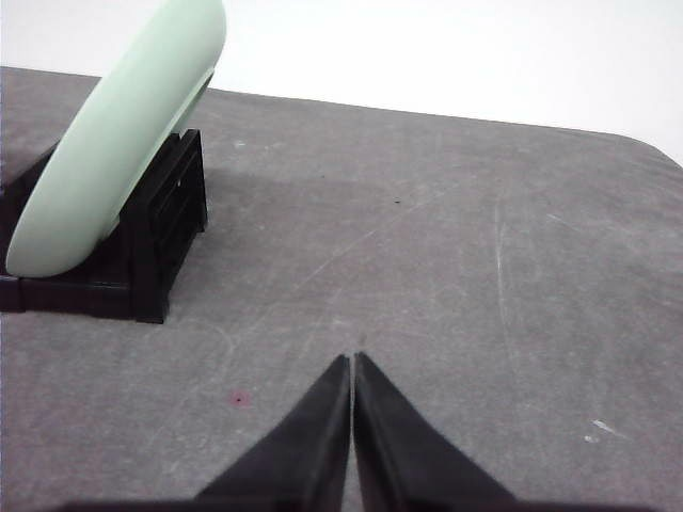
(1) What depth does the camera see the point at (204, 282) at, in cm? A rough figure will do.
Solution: 33 cm
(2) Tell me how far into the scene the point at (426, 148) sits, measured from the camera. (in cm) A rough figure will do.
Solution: 58 cm
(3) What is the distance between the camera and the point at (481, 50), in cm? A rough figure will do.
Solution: 64 cm
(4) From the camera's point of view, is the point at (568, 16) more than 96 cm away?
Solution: no
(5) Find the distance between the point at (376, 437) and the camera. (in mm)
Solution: 83 mm
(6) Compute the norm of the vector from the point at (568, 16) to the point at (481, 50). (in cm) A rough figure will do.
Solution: 11 cm
